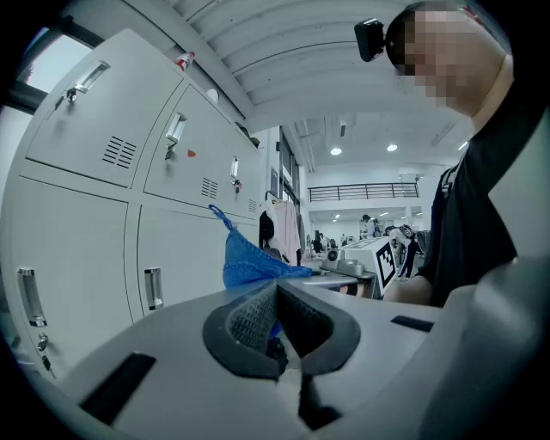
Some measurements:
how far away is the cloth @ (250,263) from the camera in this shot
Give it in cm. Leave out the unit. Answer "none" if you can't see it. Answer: 11.6
